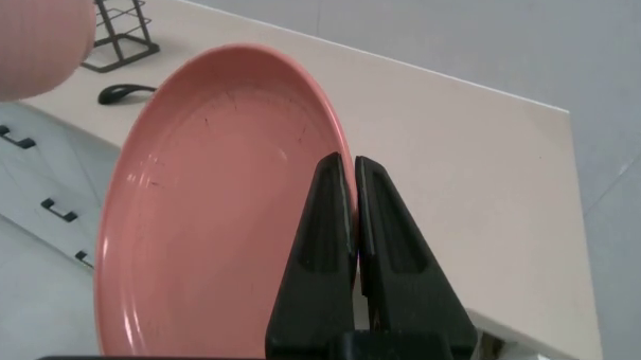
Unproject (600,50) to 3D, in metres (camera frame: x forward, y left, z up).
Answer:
(0.637, -0.524, 0.243)

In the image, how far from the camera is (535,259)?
446 millimetres

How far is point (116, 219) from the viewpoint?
0.206 m

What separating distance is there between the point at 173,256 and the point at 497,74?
30.18 inches

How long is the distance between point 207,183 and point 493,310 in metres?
0.354

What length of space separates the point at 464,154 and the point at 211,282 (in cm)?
54.3

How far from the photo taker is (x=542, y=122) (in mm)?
723

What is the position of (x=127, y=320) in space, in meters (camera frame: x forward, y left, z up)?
(0.191, 0.106, -0.077)

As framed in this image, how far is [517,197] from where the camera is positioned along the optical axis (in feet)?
1.761

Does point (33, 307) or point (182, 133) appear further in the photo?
point (33, 307)

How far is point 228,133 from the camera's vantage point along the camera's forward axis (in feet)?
0.605

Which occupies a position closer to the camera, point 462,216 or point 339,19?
point 462,216

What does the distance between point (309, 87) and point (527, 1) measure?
2.324 feet

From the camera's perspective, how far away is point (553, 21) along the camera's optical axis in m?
0.642

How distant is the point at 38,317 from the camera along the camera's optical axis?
111.5cm

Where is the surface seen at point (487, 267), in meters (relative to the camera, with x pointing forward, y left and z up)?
(0.430, -0.209, -0.109)

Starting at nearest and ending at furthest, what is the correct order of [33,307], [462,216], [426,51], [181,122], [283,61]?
[283,61] → [181,122] → [462,216] → [426,51] → [33,307]

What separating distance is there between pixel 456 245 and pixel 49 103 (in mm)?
725

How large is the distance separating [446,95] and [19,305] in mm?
1449

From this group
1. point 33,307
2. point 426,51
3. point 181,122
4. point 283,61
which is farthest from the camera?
point 33,307

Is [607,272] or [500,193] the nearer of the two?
[500,193]

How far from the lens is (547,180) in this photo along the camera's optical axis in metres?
0.577

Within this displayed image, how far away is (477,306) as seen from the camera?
0.389m
